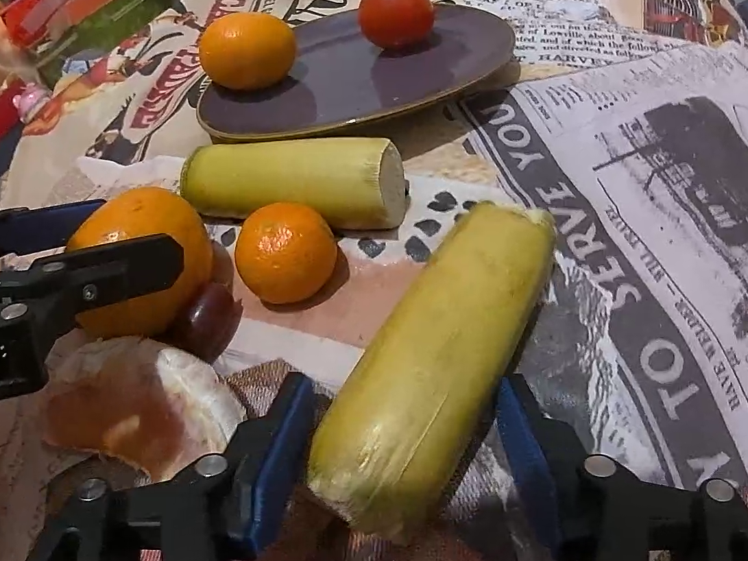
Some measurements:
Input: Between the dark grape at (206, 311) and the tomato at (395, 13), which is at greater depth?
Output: tomato
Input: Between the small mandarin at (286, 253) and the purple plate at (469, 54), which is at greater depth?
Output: purple plate
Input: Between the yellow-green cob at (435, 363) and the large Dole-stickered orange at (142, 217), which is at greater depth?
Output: large Dole-stickered orange
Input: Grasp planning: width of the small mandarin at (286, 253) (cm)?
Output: 3.6
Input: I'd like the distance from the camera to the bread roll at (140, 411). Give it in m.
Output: 0.113
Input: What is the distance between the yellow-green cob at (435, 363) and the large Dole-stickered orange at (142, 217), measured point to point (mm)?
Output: 114
